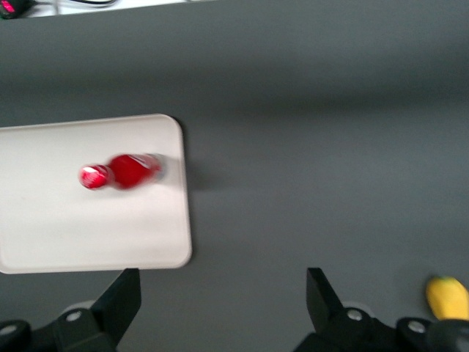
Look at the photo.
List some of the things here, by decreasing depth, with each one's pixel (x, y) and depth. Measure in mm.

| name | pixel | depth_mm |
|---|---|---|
| white tray | [49, 222] | 504 |
| yellow fruit | [447, 298] | 436 |
| red bottle | [128, 171] | 366 |

